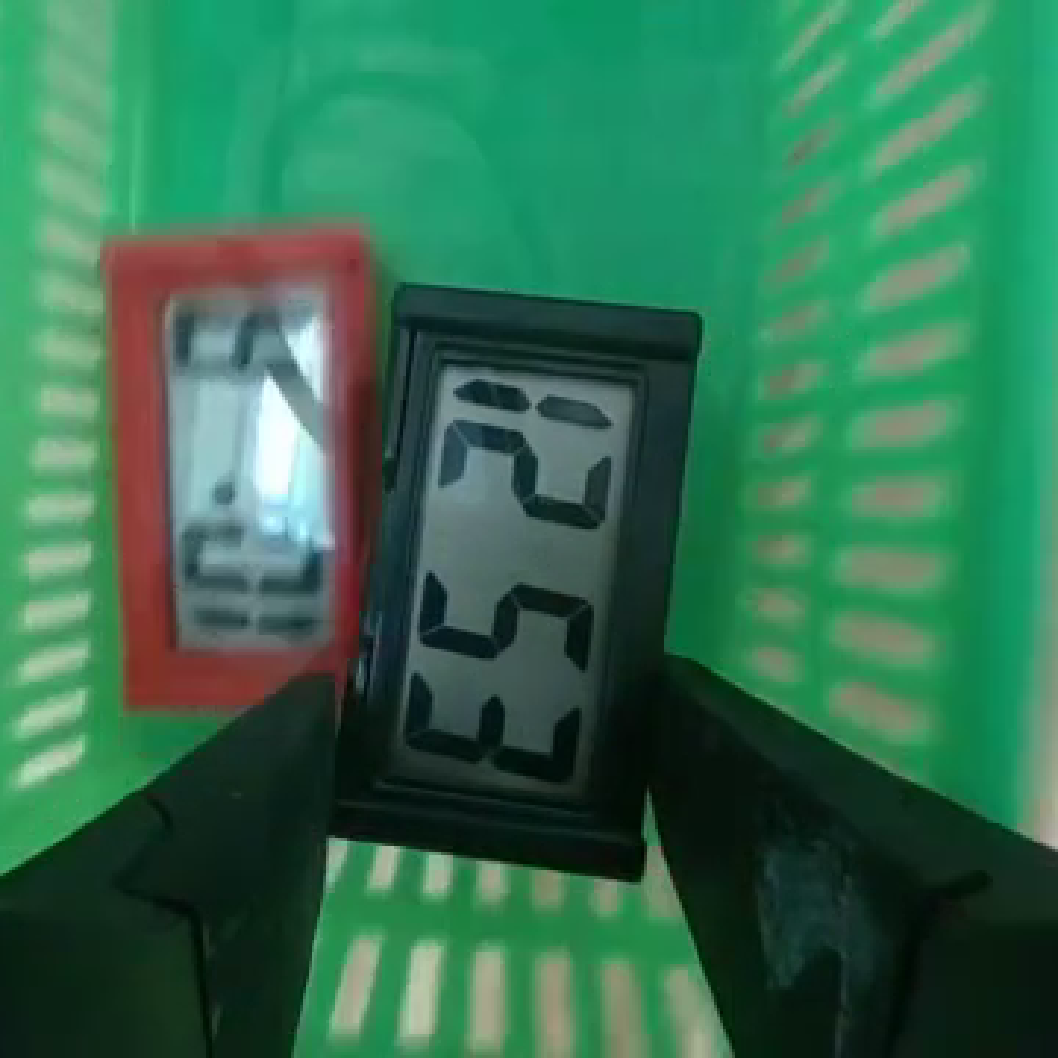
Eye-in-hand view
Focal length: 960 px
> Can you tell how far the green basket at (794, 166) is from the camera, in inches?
Approximately 5.1 in.
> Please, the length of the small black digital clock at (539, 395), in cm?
Approximately 6.1 cm.
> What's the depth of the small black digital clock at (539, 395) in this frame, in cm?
Approximately 10.8 cm.
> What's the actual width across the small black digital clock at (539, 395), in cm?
Approximately 3.3 cm.
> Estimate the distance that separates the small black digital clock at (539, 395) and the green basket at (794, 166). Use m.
Approximately 0.056 m.
